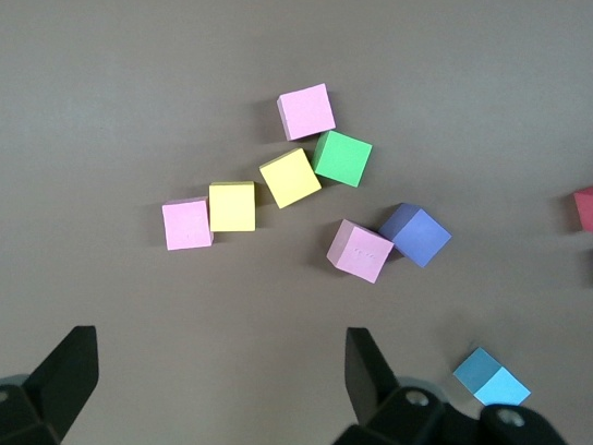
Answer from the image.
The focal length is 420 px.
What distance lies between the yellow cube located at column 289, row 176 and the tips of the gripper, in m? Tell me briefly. Roughly 0.412 meters.
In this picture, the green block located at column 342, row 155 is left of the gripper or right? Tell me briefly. Right!
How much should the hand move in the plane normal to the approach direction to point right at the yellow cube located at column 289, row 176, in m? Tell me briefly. Go 0.065 meters to the right and 0.048 meters up.
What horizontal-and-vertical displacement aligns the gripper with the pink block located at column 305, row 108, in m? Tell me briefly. Shift 0.085 meters to the right and 0.137 meters up.
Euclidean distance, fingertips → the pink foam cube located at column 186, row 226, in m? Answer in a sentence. The fingertips are 0.410 meters from the pink foam cube located at column 186, row 226.
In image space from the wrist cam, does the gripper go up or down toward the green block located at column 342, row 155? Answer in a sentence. Head up to aim at the green block located at column 342, row 155.
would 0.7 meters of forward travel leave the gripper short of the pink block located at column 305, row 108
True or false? False
